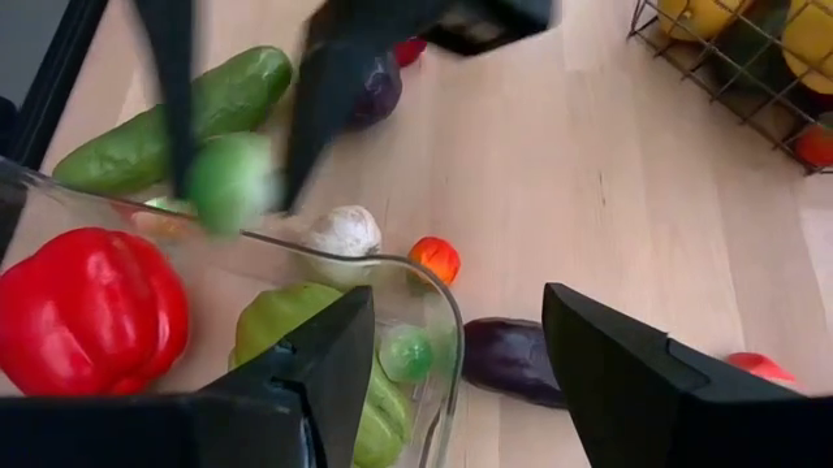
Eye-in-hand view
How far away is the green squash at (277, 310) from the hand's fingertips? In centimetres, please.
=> About 12.1 cm straight-line.
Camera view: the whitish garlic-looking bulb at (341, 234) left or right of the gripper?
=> I'd say left.
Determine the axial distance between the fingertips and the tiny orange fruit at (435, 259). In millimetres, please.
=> 123 mm more.
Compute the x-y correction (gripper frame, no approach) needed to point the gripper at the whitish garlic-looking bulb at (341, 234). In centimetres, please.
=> Move the gripper 5.0 cm to the left and 2.7 cm down.
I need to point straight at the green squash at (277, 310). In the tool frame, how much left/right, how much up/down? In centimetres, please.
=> Aligning the claw with the green squash at (277, 310) in the gripper's frame takes 7.6 cm to the left and 5.0 cm down.
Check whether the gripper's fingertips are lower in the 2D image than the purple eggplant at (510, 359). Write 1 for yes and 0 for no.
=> 0.
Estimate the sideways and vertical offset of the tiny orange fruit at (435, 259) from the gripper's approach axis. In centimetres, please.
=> In the gripper's own frame, pointing the fingers straight at the tiny orange fruit at (435, 259) calls for a shift of 0.1 cm to the right and 4.2 cm down.
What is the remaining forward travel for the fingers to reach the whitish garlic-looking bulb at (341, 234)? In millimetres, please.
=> About 122 mm along the axis.
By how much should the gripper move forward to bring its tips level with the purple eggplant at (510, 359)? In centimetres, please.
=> About 8.0 cm along the axis.
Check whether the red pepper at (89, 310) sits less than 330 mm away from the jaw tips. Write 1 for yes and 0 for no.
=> 1
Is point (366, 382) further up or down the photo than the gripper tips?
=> In the photo, point (366, 382) appears further down.
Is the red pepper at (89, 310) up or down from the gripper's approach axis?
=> To aim directly at the red pepper at (89, 310), the end effector must shift, in its own frame, down.
